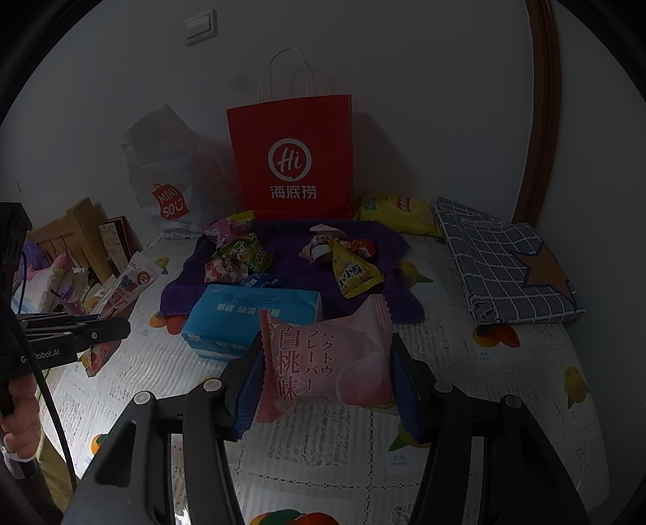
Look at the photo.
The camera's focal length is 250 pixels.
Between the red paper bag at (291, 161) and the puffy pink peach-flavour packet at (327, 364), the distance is 40.9cm.
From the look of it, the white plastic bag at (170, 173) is 39.4cm from the camera.
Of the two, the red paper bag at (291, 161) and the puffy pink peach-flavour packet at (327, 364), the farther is the red paper bag.
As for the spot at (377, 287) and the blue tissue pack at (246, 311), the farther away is the spot at (377, 287).
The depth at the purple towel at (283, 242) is 47.6cm.
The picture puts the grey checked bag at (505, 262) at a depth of 37.8cm.
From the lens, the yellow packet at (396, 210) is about 48.6cm away.
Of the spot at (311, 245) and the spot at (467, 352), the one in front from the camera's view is the spot at (467, 352).
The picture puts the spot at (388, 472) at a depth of 17.1cm.
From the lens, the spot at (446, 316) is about 31.8cm away.
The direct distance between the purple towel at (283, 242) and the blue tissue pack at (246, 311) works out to 23.5cm.
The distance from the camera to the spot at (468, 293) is 31.9cm.
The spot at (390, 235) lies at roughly 43.6cm from the camera.
